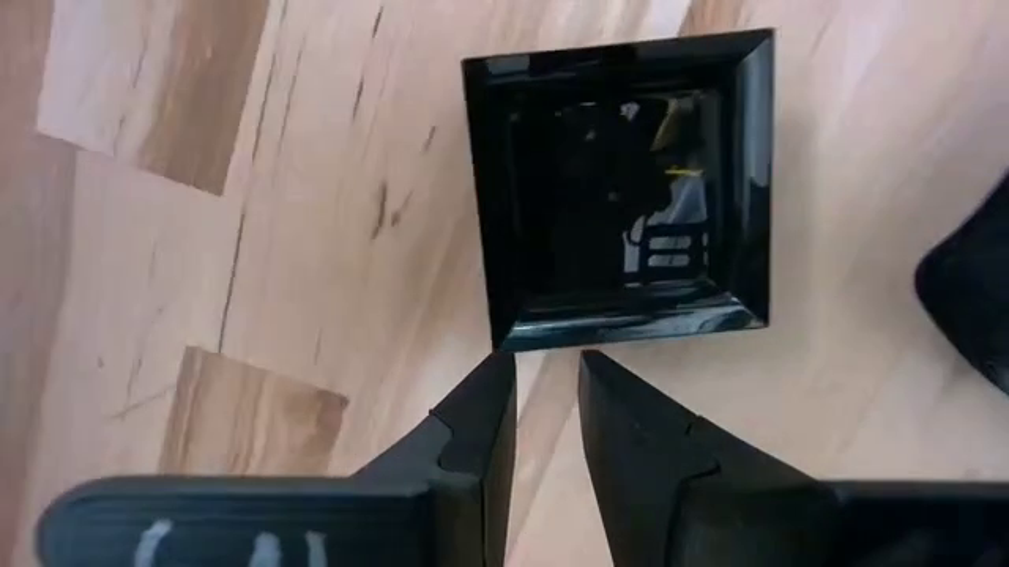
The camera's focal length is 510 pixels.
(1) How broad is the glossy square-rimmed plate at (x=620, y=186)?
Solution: Roughly 6.1 cm
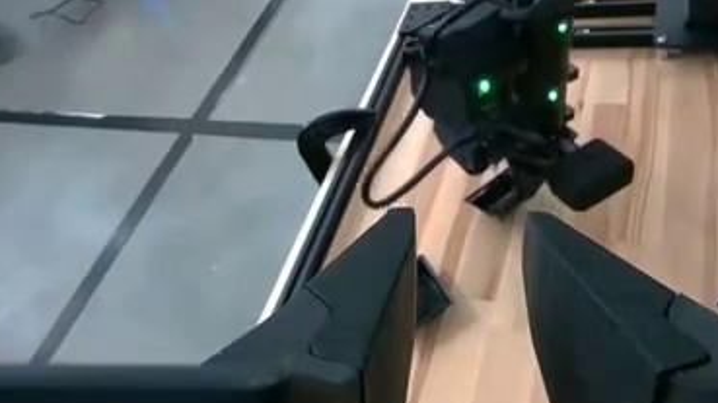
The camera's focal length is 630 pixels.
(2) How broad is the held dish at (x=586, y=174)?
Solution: Roughly 4.2 cm
